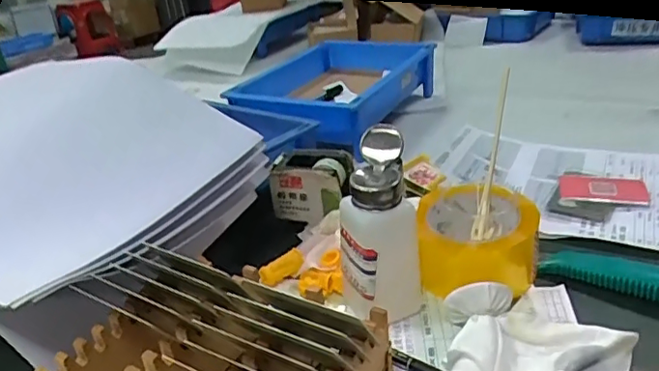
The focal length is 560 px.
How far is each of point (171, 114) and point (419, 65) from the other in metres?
0.402

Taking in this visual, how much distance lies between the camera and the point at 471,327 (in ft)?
1.342

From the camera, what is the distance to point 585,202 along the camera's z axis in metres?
0.568

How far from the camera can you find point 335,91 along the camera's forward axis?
830mm

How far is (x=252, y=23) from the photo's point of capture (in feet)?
3.339

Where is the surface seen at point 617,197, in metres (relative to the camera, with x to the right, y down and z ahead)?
(0.296, 0.012, 0.574)

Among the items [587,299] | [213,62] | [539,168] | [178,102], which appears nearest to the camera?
[587,299]

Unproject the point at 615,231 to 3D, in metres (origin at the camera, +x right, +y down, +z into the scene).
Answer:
(0.273, 0.044, 0.533)

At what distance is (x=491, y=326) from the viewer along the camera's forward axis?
413 millimetres

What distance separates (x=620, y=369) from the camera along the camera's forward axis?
1.292ft

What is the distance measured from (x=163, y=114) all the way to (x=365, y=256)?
237 millimetres

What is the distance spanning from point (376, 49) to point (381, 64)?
35 mm

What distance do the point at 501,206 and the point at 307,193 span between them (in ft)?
0.605

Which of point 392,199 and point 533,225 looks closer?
point 392,199

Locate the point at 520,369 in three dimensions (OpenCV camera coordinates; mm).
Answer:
(135, 130, 396)

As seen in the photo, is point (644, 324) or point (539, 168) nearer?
point (644, 324)

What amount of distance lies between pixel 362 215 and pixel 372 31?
0.638 meters

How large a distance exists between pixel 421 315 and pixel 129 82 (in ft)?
1.111

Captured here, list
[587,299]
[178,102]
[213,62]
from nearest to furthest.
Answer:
[587,299] < [178,102] < [213,62]

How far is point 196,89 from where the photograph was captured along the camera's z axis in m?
1.026

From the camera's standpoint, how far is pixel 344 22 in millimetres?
1161

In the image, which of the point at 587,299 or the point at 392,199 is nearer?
the point at 392,199

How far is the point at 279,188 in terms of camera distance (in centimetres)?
56.5
